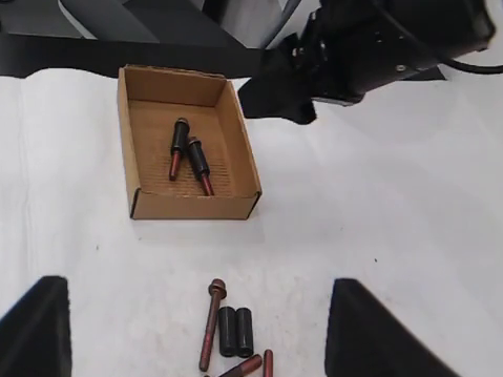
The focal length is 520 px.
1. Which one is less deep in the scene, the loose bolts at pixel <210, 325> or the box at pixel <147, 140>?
The loose bolts, by the look of it.
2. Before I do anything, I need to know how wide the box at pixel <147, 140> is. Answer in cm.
Around 12.9 centimetres, I'd say.
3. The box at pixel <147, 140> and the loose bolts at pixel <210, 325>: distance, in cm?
roughly 19.9 centimetres
